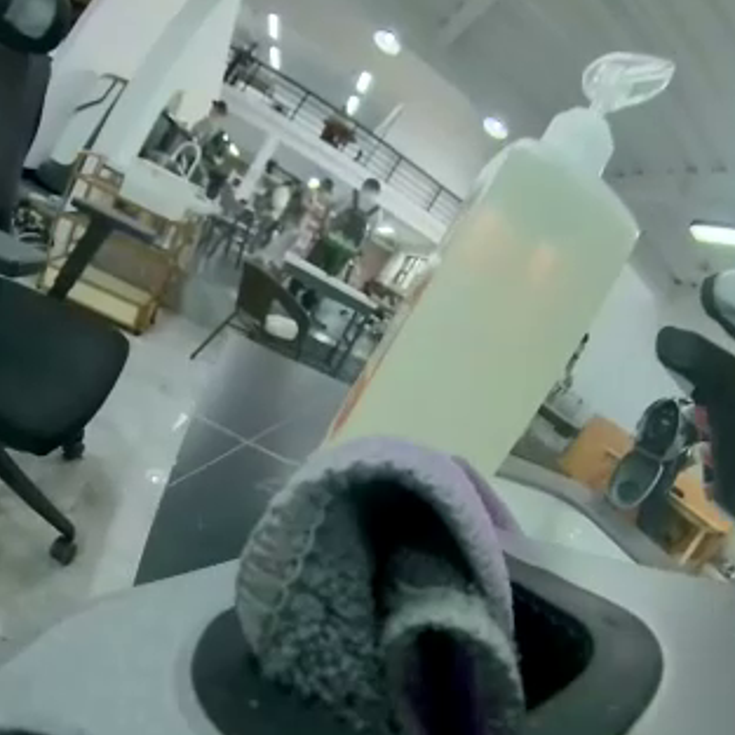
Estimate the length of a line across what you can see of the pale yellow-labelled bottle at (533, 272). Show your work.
Physical span ≈ 7.7 cm
Edge pixels: (453, 224), (596, 310)
Span in the image = √((596 - 453)² + (310 - 224)²) = 167 px
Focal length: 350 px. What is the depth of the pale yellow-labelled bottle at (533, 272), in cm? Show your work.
Depth = focal length · physical span / span in the image = 350 · 7.7 / 167 = 16.1 cm
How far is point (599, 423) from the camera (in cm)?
394.1
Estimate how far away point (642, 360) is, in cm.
401.9
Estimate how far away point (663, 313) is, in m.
3.99
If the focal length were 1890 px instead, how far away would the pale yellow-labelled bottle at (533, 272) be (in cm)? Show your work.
Depth = focal length · physical span / span in the image = 1890 · 7.7 / 167 = 87.1 cm
